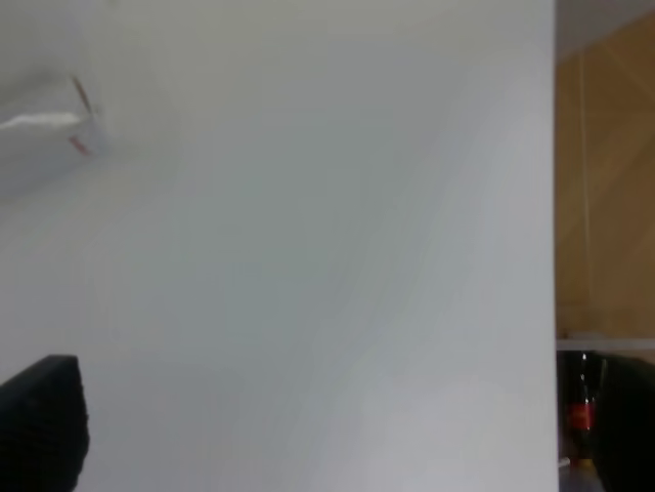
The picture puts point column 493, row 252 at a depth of 44 cm.
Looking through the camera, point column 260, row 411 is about 41 cm away.
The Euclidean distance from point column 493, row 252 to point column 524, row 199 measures 5 cm.
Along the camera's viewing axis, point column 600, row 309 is 143 cm out.
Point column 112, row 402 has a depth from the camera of 39 cm.
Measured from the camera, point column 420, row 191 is 43 cm away.
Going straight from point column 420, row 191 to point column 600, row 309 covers 116 cm.
